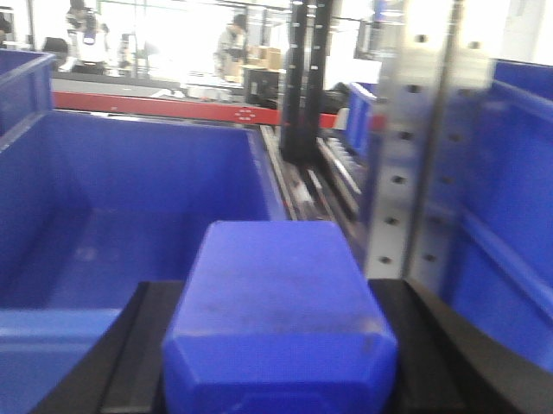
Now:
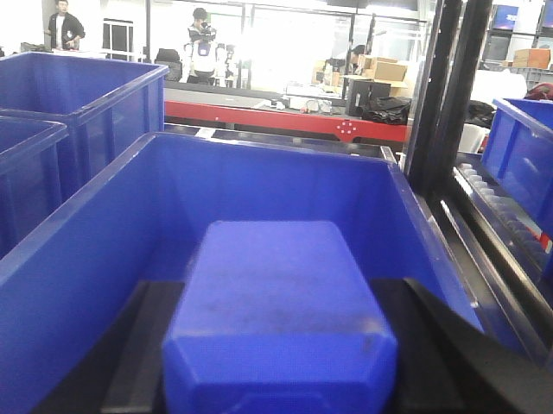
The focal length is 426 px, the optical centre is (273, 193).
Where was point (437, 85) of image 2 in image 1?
[298, 71]
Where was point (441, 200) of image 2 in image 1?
[309, 167]
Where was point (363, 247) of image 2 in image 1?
[238, 204]
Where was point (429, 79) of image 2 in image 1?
[292, 66]
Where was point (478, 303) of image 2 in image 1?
hidden
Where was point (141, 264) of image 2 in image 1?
[38, 229]
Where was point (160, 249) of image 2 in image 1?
[56, 218]
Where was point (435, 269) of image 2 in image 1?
[267, 198]
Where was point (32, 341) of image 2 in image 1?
out of view
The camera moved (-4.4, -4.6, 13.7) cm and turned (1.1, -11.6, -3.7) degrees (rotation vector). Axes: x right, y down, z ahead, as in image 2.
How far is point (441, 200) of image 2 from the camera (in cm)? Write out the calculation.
Match in image 1: (309, 167)
Lens distortion: small
Corrected for the turn = (309, 167) rotated by (-1.1, 11.6, 3.7) degrees = (400, 180)
Shift in x = 400 - 441 = -41 px
Pixels from centre = 400 - 273 = 127 px
Depth = (focal length * move right - pixels from centre * move ahead) / shift = (426 * (-4.4) - 127 * 13.7) / (-41) = (-1874.4 - 1739.9) / (-41) = -3614.3 / (-41) = 88.2 cm
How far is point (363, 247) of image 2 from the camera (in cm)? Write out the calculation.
Match in image 1: (238, 204)
Lens distortion: small
Corrected for the turn = (238, 204) rotated by (-1.1, 11.6, 3.7) degrees = (324, 213)
Shift in x = 324 - 363 = -39 px
Pixels from centre = 324 - 273 = 51 px
Depth = (focal length * move right - pixels from centre * move ahead) / shift = (426 * (-4.4) - 51 * 13.7) / (-39) = (-1874.4 - 698.7) / (-39) = -2573.1 / (-39) = 66.0 cm
